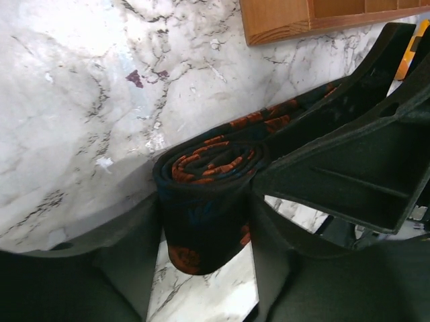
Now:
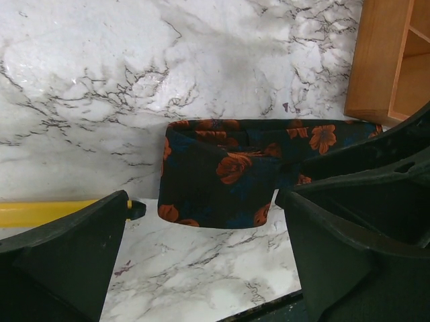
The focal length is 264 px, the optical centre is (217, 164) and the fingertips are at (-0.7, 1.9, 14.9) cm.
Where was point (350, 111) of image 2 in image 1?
[254, 37]
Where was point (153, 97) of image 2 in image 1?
out of view
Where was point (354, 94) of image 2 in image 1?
[251, 7]
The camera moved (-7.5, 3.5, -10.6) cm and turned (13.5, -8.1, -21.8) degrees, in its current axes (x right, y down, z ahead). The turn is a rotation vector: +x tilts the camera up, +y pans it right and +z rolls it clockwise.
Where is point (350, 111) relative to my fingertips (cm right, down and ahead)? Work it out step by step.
In image 1: (254, 37)
Lens distortion: small
Corrected for the turn = (254, 37) rotated by (-13.5, 8.1, 21.8) degrees = (320, 131)
Shift in x = 320 - 350 = -30 px
Pixels from centre = 320 - 217 = 103 px
Depth = (focal length * move right - pixels from centre * move ahead) / shift = (264 * (-7.5) - 103 * (-10.6)) / (-30) = (-1980 - (-1091.8)) / (-30) = -888.2 / (-30) = 29.6 cm
Right of the camera ~ 15.0 cm
Down from the camera ~ -6.1 cm
Offset = (right, down, depth) - fingertips = (15.0, -6.1, 29.6) - (-0.7, 1.9, 14.9) = (15.7, -8.0, 14.7) cm
Is that point where the fingertips would close? no
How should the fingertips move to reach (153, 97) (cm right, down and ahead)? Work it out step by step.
In image 1: out of view, so can't triangulate
Depth by eye ~ 18.6 cm
Right of the camera = (x - centre x) * depth / focal length = (153 - 217) * 18.6 / 264 = -4.5 cm
Down from the camera = (y - centre y) * depth / focal length = (97 - 164) * 18.6 / 264 = -4.7 cm
Offset = (right, down, depth) - fingertips = (-4.5, -4.7, 18.6) - (-0.7, 1.9, 14.9) = (-3.8, -6.6, 3.7) cm
Is that point where the fingertips would close? no
